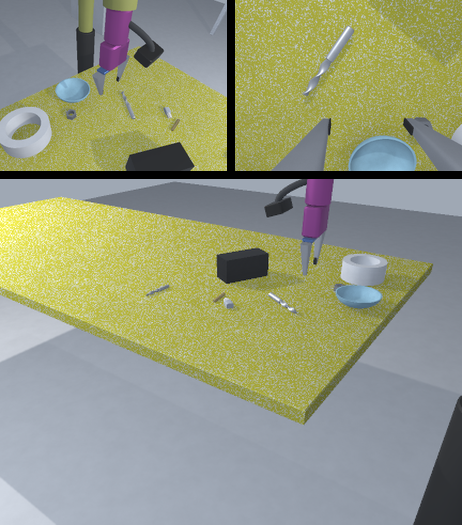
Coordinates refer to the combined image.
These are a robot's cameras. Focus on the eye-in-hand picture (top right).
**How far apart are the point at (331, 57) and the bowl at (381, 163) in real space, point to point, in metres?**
0.197 m.

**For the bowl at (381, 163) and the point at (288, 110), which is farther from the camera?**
The bowl at (381, 163).

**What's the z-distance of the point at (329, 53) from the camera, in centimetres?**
18.5 cm.

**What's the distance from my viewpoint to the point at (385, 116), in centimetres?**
22.5 cm.

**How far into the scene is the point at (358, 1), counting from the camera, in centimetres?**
18.1 cm.

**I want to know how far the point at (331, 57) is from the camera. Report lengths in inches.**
7.3 in.

